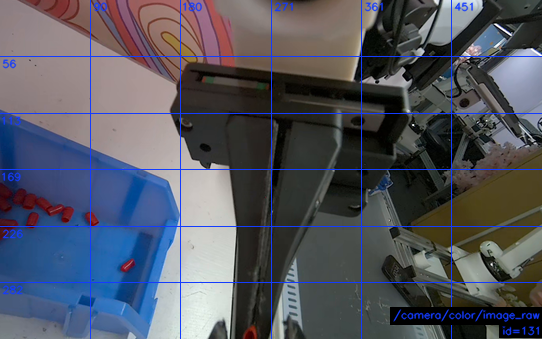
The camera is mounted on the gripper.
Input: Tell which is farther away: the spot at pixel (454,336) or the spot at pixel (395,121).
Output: The spot at pixel (454,336)
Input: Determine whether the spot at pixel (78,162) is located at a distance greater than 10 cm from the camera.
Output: Yep
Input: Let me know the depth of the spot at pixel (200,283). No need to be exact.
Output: 38 cm
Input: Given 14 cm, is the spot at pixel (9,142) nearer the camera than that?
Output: Nope
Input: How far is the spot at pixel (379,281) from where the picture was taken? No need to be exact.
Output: 63 cm
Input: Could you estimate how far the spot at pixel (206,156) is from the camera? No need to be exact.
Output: 15 cm
